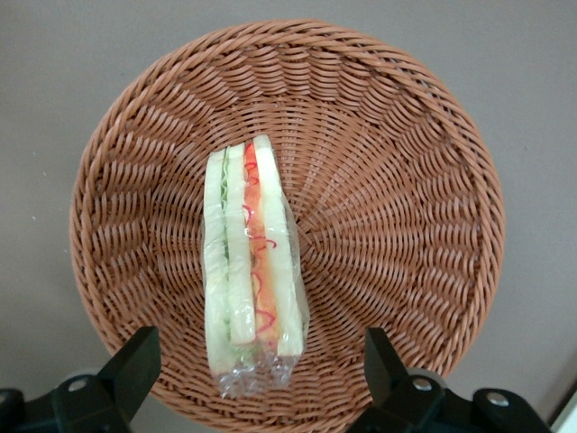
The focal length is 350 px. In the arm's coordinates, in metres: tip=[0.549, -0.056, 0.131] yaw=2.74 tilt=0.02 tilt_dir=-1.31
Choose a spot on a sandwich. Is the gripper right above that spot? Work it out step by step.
Sandwich: pixel (250, 271)
Spot straight below the gripper: (266, 324)
Error right in the picture ≈ -0.010 m
Error up in the picture ≈ 0.022 m
Picture right, in the arm's axes = (cos(yaw), sin(yaw)) = (cos(2.74), sin(2.74)) = (-0.920, 0.391)
Picture up, in the arm's axes = (-sin(yaw), cos(yaw)) = (-0.391, -0.920)
Move = error right · picture right + error up · picture up = -0.010 · (-0.920, 0.391) + 0.022 · (-0.391, -0.920) = (0.001, -0.024) m
New position = tip + move = (0.549, -0.056) + (0.001, -0.024) = (0.550, -0.080) m
Length of the move = √(0.001² + (-0.024)²) = 0.024 m
Lined up (within 0.02 m)? 0.024 ≥ 0.02, so no
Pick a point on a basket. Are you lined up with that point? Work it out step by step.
Basket: pixel (397, 179)
Spot straight below the gripper: (266, 324)
Error right in the picture ≈ 0.092 m
Error up in the picture ≈ 0.066 m
Picture right, in the arm's axes = (cos(yaw), sin(yaw)) = (cos(2.74), sin(2.74)) = (-0.920, 0.391)
Picture up, in the arm's axes = (-sin(yaw), cos(yaw)) = (-0.391, -0.920)
Move = error right · picture right + error up · picture up = 0.092 · (-0.920, 0.391) + 0.066 · (-0.391, -0.920) = (-0.110, -0.025) m
New position = tip + move = (0.549, -0.056) + (-0.110, -0.025) = (0.439, -0.081) m
Length of the move = √((-0.110)² + (-0.025)²) = 0.113 m
Lined up (within 0.02 m)? 0.113 ≥ 0.02, so no
